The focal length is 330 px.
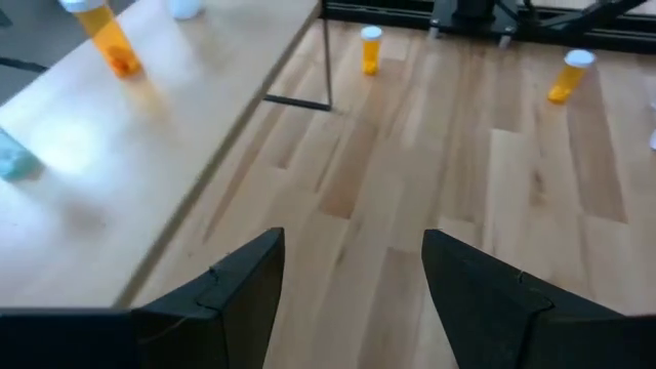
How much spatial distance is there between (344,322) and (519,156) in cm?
27.1

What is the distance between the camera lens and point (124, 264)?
0.572ft

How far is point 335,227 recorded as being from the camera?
0.345m

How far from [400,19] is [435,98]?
0.608 feet

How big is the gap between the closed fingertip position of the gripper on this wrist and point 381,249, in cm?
22.5

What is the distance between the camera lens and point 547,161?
0.373 metres

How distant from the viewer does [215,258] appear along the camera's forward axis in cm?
33.3

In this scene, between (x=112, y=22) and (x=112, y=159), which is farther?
(x=112, y=22)

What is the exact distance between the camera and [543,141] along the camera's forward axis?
38.9 cm

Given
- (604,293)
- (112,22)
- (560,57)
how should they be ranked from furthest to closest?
(560,57), (604,293), (112,22)

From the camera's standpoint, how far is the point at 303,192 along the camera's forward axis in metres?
0.373

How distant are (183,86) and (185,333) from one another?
255mm

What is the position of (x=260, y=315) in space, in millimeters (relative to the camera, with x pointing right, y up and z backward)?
(-16, -30, -78)

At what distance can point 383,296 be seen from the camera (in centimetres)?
30.1

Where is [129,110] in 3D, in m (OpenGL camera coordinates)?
(-0.150, 0.058, -0.247)

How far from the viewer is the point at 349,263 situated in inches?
12.63

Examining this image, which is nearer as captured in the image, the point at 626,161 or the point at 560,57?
the point at 626,161

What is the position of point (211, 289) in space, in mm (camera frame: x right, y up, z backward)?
(-23, -20, -64)

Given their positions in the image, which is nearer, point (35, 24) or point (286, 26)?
point (286, 26)

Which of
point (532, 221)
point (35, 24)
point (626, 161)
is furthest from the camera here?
point (35, 24)

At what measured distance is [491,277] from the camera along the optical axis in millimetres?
73

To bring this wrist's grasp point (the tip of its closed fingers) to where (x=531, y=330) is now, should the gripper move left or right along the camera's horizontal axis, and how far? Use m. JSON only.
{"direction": "right", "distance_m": 0.027}

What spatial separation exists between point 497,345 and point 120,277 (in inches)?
6.94

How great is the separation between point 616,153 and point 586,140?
0.031 m

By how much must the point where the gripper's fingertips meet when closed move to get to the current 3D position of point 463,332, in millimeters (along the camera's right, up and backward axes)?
(23, -17, 27)

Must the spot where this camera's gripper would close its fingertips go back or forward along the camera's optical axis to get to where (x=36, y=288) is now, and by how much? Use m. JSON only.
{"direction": "forward", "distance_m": 0.061}

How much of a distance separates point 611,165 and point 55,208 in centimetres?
50.6
